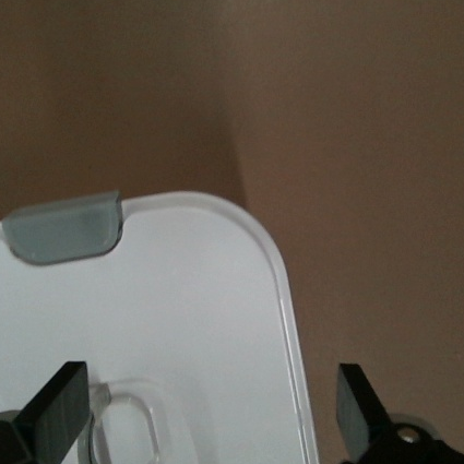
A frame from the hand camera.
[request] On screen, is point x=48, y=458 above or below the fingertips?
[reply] Below
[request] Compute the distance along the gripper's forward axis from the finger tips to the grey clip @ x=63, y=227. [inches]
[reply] 3 in
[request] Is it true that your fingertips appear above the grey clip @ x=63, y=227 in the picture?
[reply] No
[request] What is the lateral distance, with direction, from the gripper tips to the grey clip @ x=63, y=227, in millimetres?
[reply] Left: 84 mm
